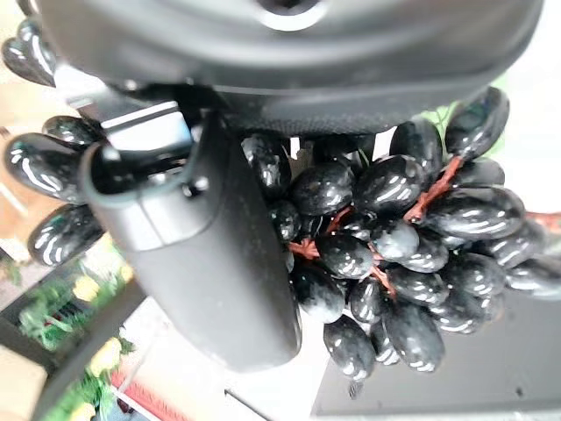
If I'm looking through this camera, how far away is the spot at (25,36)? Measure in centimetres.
~8.5 centimetres
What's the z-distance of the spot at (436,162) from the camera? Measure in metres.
~0.093 metres
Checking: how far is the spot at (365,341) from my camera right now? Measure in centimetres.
~11.3 centimetres
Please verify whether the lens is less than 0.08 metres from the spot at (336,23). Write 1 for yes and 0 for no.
1
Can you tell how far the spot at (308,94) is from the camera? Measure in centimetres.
~5.3 centimetres
